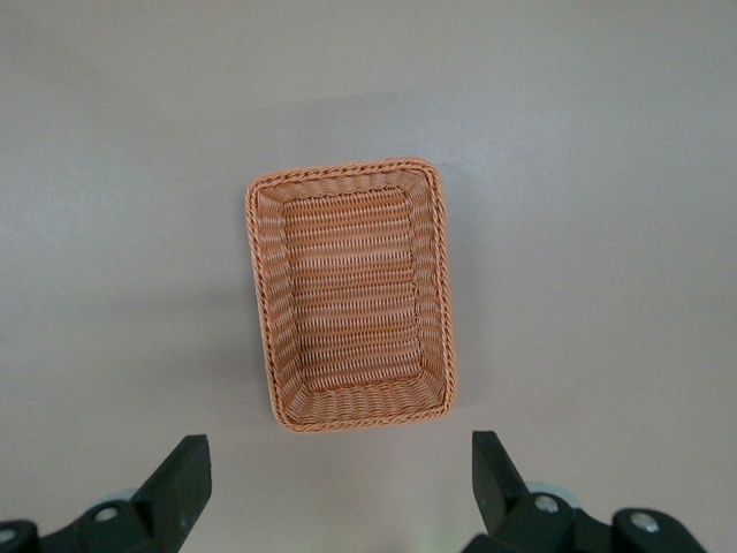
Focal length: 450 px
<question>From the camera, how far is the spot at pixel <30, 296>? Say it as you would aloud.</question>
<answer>Sixty-three centimetres</answer>
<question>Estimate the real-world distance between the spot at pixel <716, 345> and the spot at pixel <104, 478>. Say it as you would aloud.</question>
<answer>Ninety-two centimetres</answer>
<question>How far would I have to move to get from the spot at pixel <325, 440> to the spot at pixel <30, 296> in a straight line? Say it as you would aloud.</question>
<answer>Forty-seven centimetres</answer>
